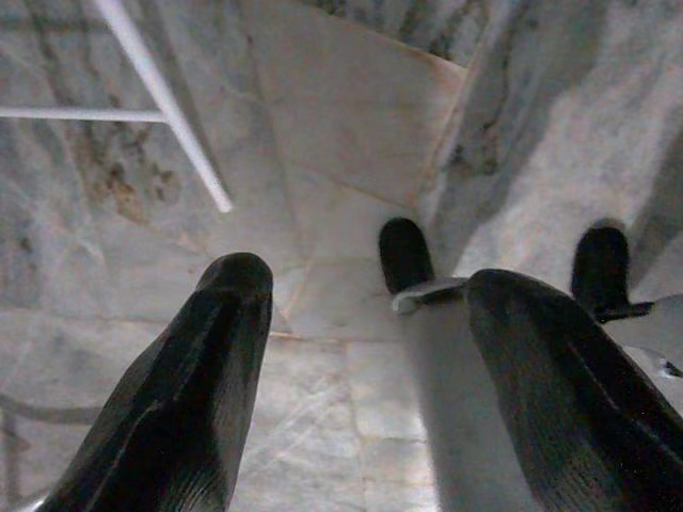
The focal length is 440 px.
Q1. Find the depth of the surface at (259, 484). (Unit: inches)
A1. 27.5 in

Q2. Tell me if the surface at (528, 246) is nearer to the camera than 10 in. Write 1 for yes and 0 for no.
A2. 0

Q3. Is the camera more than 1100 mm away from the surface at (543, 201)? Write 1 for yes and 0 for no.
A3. 0

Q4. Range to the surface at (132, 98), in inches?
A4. 24.3 in

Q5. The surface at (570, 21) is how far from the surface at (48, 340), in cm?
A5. 89.3 cm

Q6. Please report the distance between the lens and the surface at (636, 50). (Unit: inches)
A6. 22.3 in

